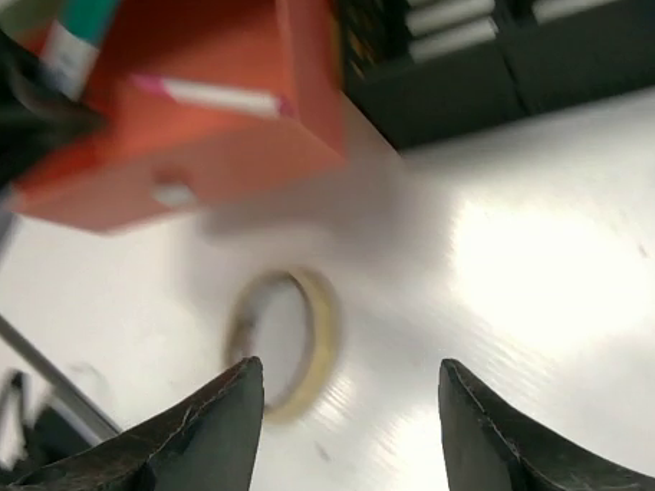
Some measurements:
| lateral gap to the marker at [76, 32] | left 0.108 metres |
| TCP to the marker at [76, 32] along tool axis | 0.135 metres |
